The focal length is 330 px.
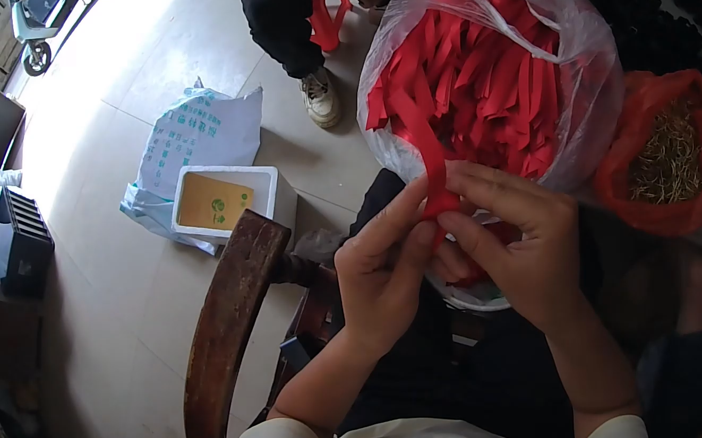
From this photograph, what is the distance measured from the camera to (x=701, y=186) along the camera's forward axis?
23.3cm

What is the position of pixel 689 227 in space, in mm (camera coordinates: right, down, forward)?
(391, 27, 226)

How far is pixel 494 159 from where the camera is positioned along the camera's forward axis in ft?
1.062

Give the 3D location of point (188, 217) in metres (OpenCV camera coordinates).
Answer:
(-0.444, 0.008, 0.808)

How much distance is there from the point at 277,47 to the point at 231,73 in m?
0.581

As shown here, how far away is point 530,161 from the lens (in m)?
0.290

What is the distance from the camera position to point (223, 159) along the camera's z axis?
1.036m

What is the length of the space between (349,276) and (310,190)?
847 mm

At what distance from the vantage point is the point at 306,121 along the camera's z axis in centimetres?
103.6

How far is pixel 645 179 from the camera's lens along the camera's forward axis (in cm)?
27.7

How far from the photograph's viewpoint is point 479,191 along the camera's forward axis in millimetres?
178

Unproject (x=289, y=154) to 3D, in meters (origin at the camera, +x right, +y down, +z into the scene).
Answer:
(-0.209, -0.211, 1.059)

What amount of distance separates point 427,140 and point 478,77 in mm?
193

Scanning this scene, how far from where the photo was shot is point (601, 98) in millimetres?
255

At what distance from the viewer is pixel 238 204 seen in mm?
918

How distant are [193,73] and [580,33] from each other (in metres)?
1.482

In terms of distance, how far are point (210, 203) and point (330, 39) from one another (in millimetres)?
692
